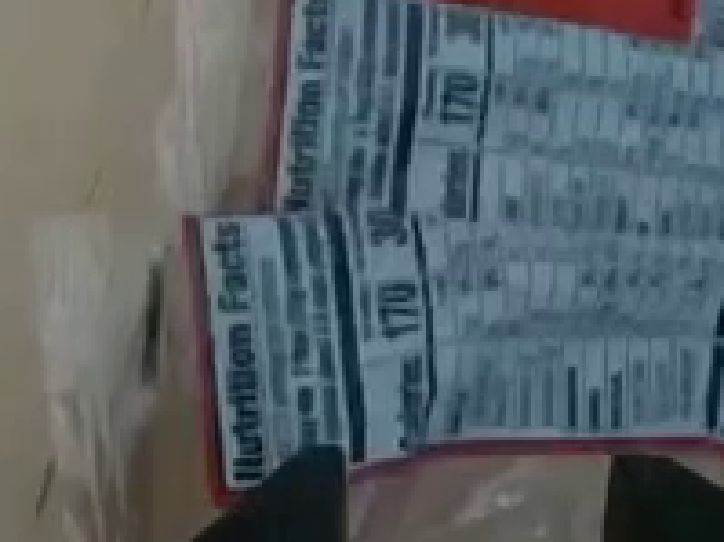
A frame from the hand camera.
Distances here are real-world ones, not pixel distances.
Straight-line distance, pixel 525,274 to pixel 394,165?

0.026 m

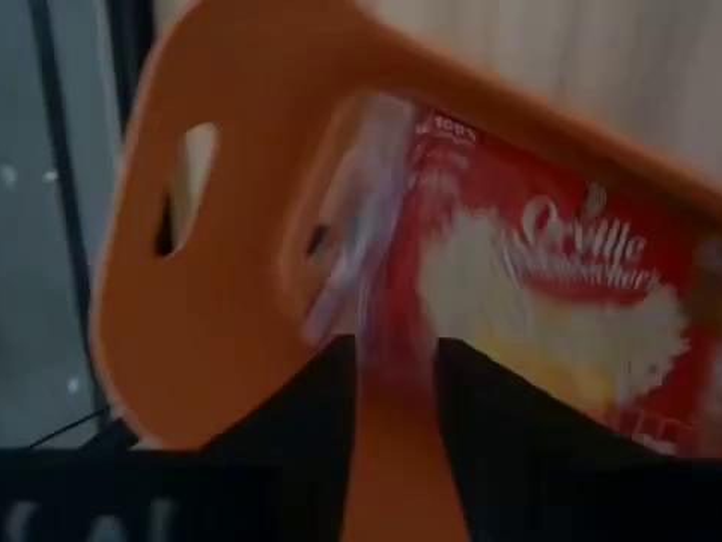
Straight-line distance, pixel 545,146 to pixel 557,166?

0.011 m

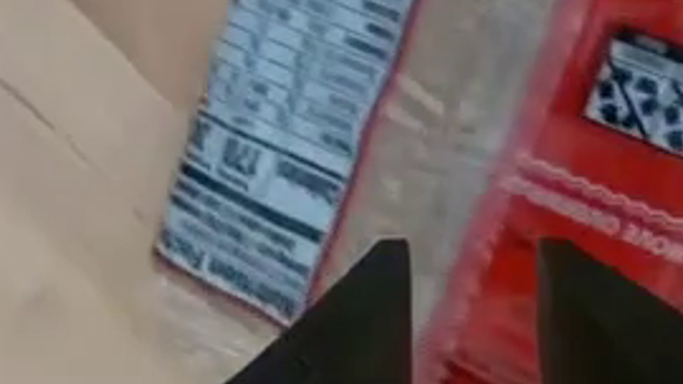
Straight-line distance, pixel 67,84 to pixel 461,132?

0.096 m

